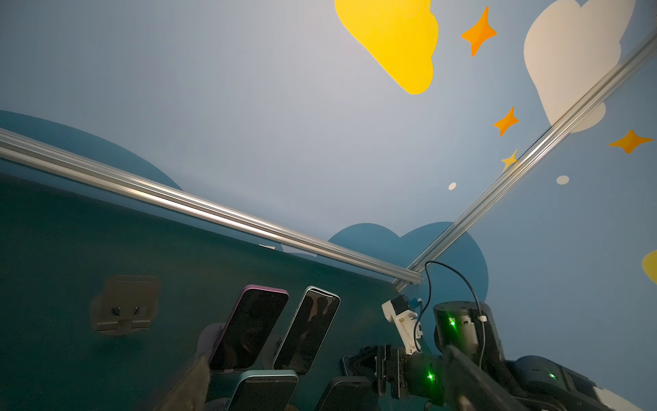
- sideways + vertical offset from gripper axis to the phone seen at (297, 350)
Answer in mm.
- The in-plane displacement from the gripper axis to the phone seen at (297, 350) amounts to 39 mm to the left and 248 mm down.
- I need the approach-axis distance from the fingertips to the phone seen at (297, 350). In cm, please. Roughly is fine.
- Roughly 20 cm.
